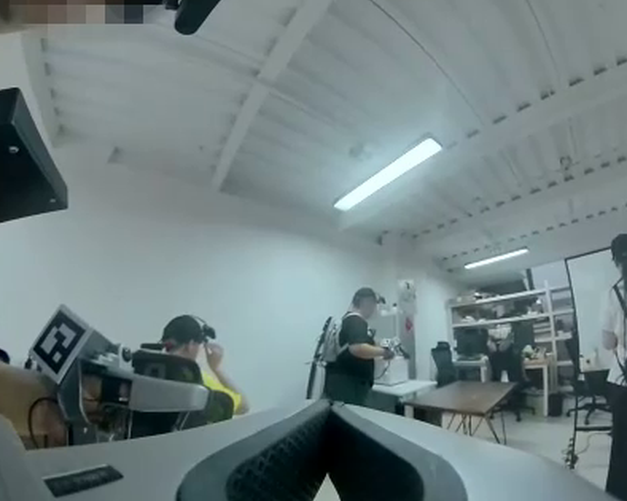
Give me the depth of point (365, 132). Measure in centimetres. 234
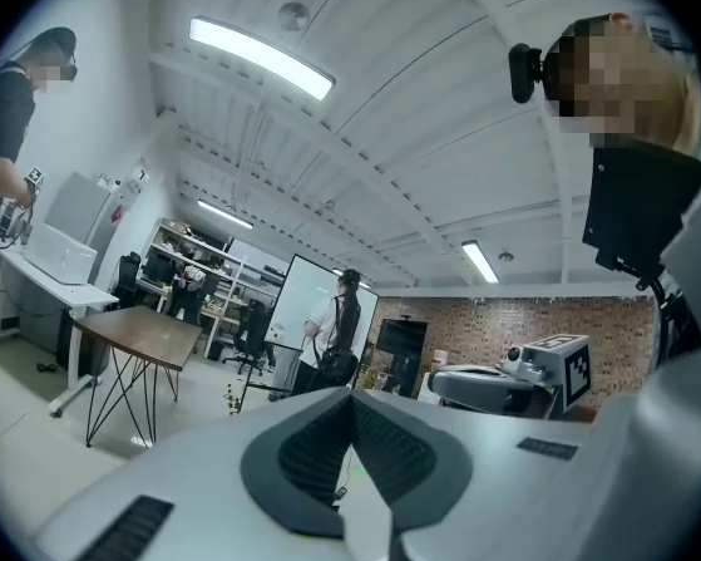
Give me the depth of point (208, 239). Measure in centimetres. 539
